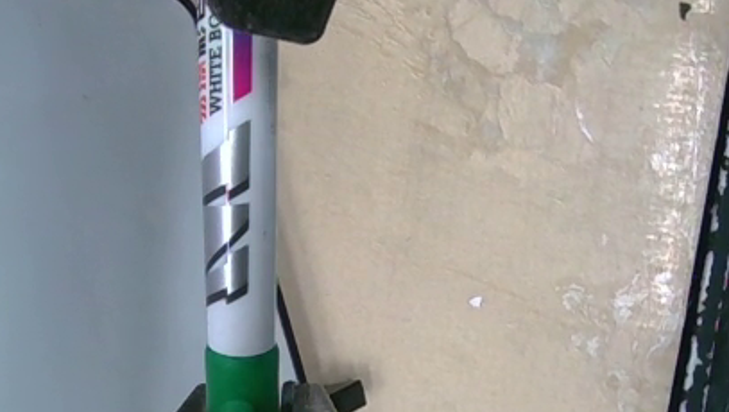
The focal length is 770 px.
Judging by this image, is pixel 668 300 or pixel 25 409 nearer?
pixel 25 409

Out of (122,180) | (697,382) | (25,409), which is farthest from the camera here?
(697,382)

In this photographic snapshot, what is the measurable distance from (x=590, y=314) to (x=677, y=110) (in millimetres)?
105

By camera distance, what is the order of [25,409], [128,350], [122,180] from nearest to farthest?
[25,409]
[128,350]
[122,180]

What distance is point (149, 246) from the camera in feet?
1.02

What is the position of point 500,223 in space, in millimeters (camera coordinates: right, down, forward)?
(65, 9, 382)

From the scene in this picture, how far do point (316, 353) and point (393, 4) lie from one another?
0.585ft

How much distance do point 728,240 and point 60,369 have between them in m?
0.30

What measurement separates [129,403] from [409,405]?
148mm

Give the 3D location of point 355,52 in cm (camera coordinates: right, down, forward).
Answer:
(-0.5, -7.6, 39.4)

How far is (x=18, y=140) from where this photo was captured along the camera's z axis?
278mm

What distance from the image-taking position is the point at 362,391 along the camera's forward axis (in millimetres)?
378

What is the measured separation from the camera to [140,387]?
0.29m

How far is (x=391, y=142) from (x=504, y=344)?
114 mm

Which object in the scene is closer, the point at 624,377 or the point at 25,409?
the point at 25,409

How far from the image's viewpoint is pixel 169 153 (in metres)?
0.33

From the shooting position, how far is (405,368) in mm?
378

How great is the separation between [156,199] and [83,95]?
51 millimetres

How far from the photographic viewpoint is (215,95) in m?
0.10

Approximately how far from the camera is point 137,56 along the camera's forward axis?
1.098ft

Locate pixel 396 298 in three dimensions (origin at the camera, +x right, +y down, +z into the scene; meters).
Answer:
(0.015, 0.046, 0.382)

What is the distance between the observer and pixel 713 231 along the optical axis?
14.64 inches

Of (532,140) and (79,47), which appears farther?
(532,140)
